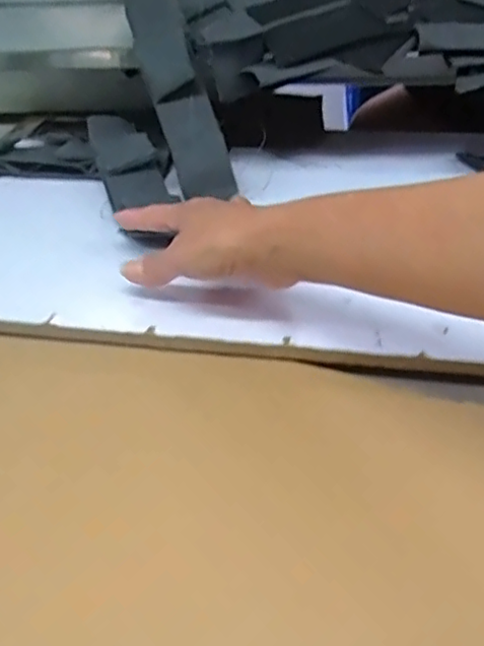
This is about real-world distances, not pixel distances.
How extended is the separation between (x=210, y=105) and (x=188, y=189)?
0.077 metres

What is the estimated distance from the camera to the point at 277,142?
63.6 centimetres

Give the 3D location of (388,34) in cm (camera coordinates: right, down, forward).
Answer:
(11.9, -23.5, 51.4)

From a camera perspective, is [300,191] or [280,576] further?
[300,191]

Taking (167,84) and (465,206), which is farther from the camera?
(167,84)

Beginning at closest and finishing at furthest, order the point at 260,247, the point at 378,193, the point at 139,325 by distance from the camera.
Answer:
1. the point at 378,193
2. the point at 260,247
3. the point at 139,325

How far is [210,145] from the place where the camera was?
0.542 m

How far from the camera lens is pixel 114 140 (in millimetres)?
553

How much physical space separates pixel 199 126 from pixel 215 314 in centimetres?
21.6

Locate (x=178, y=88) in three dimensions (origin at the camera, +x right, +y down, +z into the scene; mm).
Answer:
(-54, -198, 541)

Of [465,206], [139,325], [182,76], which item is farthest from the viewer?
[182,76]

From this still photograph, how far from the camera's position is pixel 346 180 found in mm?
568

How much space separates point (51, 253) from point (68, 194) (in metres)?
0.099

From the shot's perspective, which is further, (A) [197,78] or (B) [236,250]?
(A) [197,78]

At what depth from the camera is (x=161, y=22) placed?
0.541 meters

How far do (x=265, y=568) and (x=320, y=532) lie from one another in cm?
3.8

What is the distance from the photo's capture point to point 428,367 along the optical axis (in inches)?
14.10

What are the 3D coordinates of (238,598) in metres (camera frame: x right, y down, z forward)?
(-0.002, 0.155, 0.352)

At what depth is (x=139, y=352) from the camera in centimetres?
39.6

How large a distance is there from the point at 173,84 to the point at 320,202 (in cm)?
28.7

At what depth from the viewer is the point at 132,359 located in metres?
0.397

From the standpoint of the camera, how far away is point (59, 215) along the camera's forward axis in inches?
21.15

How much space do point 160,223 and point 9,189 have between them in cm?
24.0
